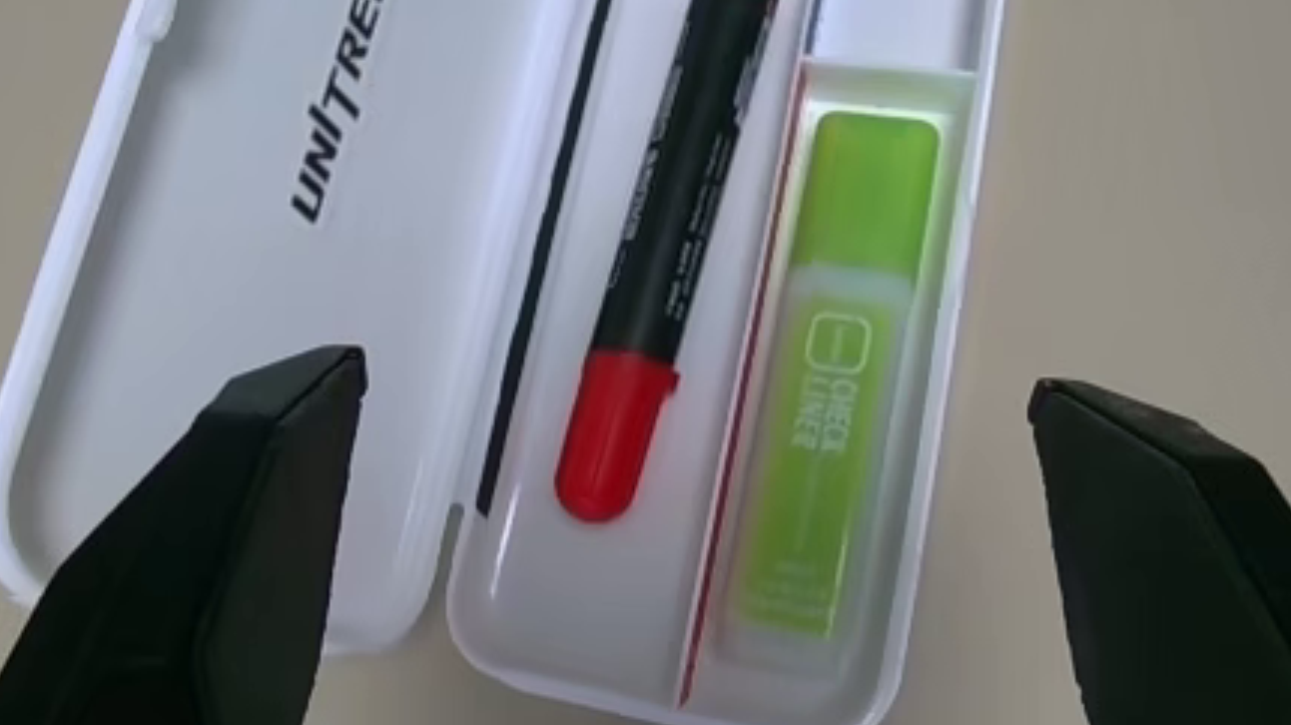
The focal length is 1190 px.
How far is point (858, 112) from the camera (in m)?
0.242
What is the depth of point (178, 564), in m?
0.084
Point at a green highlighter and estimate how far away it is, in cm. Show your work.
Pixel: (795, 579)
Edge pixels: (782, 665), (879, 113)
Apparent span = sqrt((879 - 782)**2 + (665 - 113)**2) = 560 px
Actual span ~ 11.0 cm
Depth = focal length * actual span / apparent span = 1190 * 11.0 / 560 = 23.4 cm
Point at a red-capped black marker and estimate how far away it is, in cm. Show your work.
Pixel: (630, 372)
Edge pixels: (623, 224), (704, 247)
Apparent span = sqrt((704 - 623)**2 + (247 - 224)**2) = 84 px
Actual span ~ 1.7 cm
Depth = focal length * actual span / apparent span = 1190 * 1.7 / 84 = 24.1 cm
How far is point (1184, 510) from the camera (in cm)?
9.1
